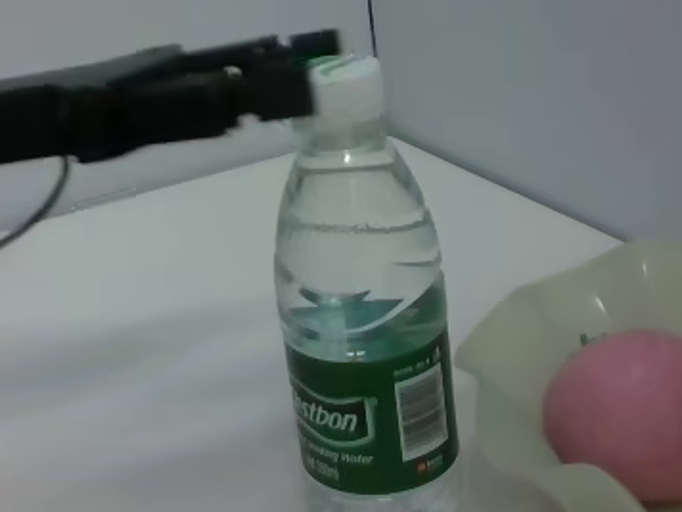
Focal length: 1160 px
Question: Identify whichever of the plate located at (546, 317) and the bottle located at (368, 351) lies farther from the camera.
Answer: the plate

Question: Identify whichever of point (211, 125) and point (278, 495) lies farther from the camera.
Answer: point (278, 495)

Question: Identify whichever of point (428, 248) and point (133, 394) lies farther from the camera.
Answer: point (133, 394)

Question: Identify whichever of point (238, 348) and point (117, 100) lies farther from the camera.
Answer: point (238, 348)

